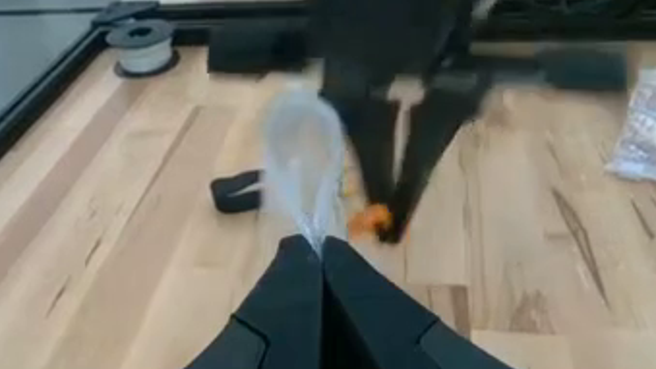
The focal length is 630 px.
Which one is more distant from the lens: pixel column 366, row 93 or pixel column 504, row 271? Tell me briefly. Pixel column 504, row 271 is the farther one.
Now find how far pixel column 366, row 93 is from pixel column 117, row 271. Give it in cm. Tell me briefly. About 20.0 centimeters, straight-line.
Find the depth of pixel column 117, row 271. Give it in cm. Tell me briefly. That's 37.7 centimeters.
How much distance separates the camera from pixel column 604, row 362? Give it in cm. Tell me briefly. Roughly 31.7 centimeters from the viewpoint.
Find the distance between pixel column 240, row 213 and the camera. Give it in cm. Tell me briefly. Its depth is about 41.9 centimeters.
